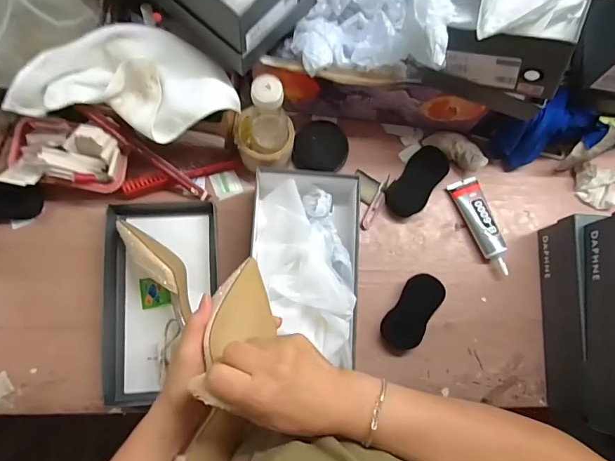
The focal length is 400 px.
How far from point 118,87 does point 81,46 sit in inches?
2.34

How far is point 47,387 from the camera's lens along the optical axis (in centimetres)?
59.4

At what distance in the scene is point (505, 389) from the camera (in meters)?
0.627

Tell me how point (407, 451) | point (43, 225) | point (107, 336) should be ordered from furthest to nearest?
point (43, 225) > point (107, 336) > point (407, 451)

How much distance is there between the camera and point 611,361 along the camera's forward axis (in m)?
0.511

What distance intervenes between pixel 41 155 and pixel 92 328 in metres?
0.262

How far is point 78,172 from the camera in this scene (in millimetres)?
604

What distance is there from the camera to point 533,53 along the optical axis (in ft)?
1.608

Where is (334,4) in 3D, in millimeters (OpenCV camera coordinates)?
(39, -317, 602)

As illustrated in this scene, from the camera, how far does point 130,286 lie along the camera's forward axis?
0.629 meters

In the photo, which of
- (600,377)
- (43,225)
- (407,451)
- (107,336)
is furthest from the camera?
(43,225)

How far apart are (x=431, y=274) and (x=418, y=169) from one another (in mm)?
179

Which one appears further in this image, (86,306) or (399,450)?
(86,306)

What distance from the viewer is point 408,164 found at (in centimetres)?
70.7

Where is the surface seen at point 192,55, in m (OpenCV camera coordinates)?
(-0.154, -0.232, 0.569)

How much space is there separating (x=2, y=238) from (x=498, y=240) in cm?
79.6

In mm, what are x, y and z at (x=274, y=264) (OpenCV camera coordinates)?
(-49, 54, 601)

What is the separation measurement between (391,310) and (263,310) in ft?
1.038

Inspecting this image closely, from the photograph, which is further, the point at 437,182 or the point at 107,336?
the point at 437,182

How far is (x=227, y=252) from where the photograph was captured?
65.3 centimetres

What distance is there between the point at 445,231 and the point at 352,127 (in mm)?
245

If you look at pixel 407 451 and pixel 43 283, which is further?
pixel 43 283

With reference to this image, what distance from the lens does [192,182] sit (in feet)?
2.149
